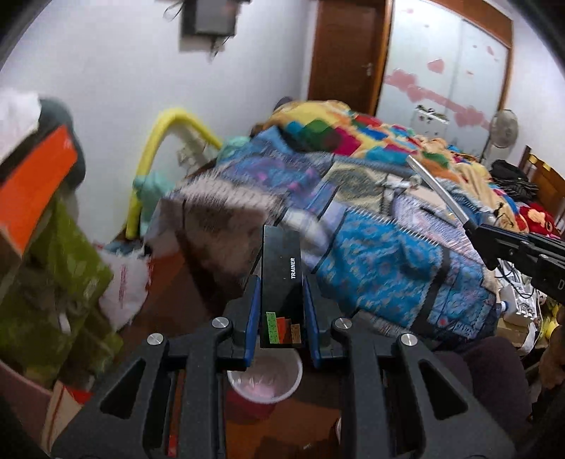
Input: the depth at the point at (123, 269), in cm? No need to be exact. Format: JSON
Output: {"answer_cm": 61}
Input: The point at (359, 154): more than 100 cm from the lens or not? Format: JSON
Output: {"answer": false}
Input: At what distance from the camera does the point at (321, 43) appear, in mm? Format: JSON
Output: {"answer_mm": 2064}
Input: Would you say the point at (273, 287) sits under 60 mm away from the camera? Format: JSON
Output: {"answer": false}
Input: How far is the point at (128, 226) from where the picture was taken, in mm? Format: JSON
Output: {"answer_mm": 861}
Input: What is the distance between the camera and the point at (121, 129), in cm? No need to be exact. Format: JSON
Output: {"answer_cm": 68}
